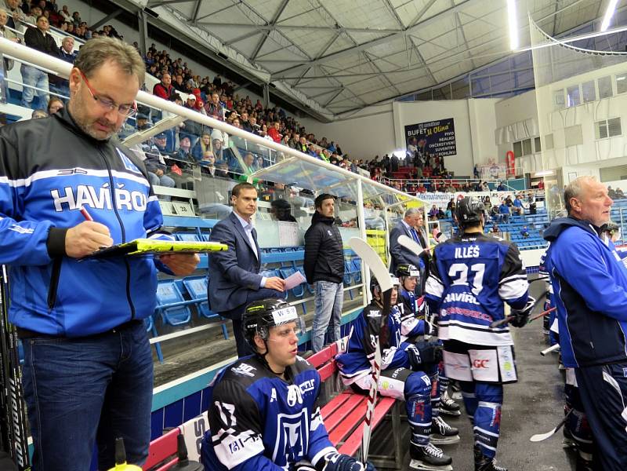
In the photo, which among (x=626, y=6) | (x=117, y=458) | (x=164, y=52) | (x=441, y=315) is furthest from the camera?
(x=626, y=6)

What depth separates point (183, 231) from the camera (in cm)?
326

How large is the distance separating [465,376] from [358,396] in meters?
0.80

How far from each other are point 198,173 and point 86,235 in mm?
2301

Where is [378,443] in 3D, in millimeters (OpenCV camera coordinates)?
(485, 1542, 3357)

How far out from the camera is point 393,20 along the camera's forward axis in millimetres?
15359

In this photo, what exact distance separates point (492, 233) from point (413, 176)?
8386 mm

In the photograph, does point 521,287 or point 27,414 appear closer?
point 27,414

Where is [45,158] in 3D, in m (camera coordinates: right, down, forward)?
(-0.68, -0.20, 1.15)

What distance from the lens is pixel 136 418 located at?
130 cm

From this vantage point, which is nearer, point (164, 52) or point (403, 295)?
point (403, 295)

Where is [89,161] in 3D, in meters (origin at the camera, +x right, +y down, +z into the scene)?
(-0.61, -0.20, 1.23)

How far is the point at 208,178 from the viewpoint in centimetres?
340

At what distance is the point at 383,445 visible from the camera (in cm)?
333

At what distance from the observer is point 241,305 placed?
3039 mm

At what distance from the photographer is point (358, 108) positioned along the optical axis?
25.4 meters

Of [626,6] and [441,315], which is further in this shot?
[626,6]

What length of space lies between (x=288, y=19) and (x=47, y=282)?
14496 millimetres

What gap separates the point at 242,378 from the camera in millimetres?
1792

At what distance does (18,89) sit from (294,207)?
294 centimetres

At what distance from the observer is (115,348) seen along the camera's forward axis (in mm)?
1202

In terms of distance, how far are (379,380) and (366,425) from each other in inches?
38.1

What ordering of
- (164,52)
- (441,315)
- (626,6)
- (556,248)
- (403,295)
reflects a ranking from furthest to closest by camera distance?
(626,6) > (164,52) > (403,295) > (441,315) > (556,248)
